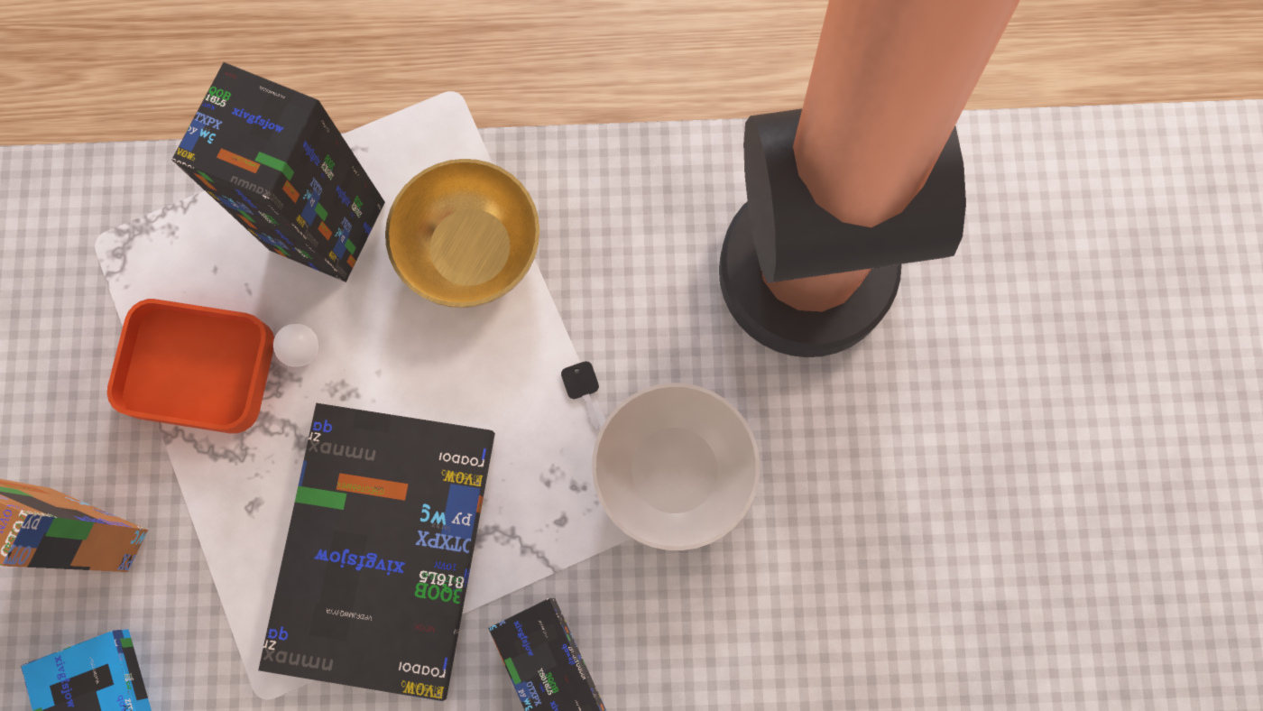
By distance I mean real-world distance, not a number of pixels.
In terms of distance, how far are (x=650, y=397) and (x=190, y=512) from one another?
0.36 metres

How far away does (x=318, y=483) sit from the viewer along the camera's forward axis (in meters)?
0.87

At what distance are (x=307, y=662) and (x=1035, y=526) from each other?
555 mm

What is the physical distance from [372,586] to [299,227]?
270 millimetres

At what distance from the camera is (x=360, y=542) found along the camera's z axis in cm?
85.9

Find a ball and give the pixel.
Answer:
(296,345)

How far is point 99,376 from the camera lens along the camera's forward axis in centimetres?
90.5

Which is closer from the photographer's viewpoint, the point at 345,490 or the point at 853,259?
the point at 853,259

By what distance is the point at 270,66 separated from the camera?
192.9 cm

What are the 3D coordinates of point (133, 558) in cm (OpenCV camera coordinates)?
(-37.9, 15.4, 87.4)

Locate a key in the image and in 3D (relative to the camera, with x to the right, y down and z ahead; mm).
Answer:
(582,385), at (-38, 24, 896)

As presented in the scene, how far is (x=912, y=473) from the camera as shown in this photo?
2.899 ft

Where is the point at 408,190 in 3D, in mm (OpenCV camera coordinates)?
(-173, -128, 891)

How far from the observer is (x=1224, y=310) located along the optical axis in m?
0.91

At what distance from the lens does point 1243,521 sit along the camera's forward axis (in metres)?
0.87

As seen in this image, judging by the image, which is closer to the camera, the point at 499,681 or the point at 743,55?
the point at 499,681

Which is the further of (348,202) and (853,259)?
(348,202)

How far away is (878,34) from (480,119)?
1.47 meters

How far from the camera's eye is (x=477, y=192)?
0.92 metres
